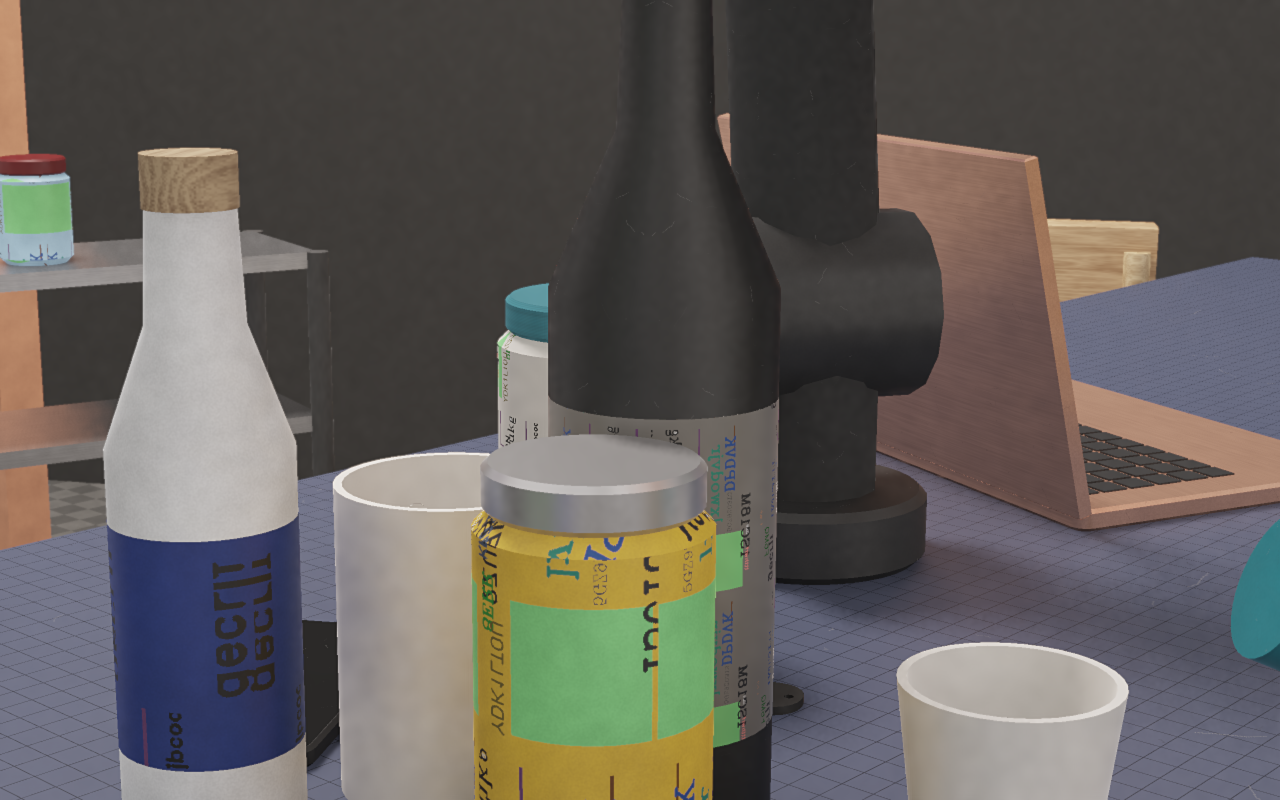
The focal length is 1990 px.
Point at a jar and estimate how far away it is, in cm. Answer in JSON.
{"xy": [593, 621], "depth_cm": 55.8}
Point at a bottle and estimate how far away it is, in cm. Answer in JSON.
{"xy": [202, 515], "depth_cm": 60.7}
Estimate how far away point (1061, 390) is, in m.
1.01
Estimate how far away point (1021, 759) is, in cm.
55.9
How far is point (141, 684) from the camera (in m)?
0.62
